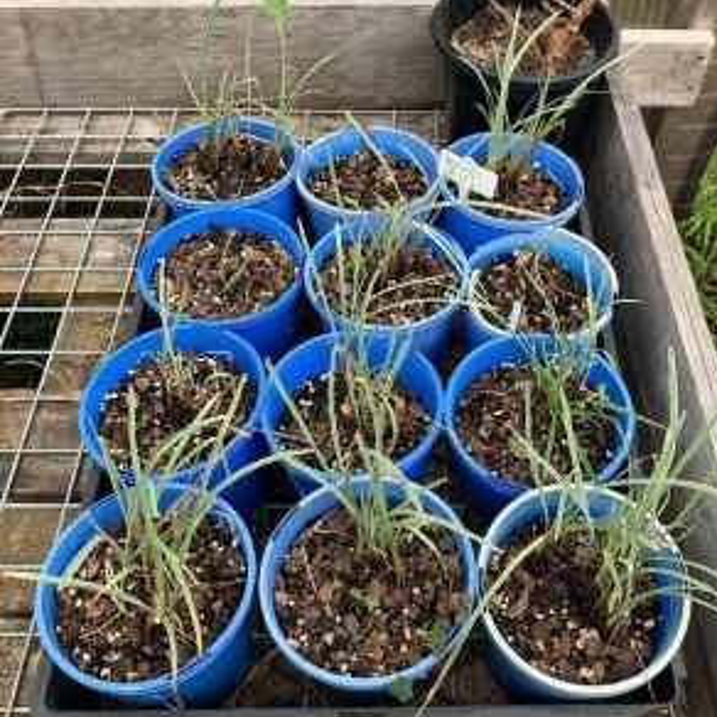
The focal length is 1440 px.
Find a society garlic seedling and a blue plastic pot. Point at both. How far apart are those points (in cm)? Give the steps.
Society garlic seedling: pixel (649, 526), depth ≈ 81.8 cm
Blue plastic pot: pixel (283, 548), depth ≈ 85.6 cm
Difference across the image ≈ 21.2 cm
Depth difference = 85.6 - 81.8 = 3.8 cm
Distance = √(difference across the image² + depth difference²) = √(21.2² + 3.8²) = 21.5 cm
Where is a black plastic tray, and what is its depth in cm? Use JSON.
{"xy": [322, 708], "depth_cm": 82.5}
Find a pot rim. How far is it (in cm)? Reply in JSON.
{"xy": [187, 666], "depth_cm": 79.7}
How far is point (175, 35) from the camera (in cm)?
115.3
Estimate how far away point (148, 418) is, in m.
0.923
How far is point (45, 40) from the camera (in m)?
1.152
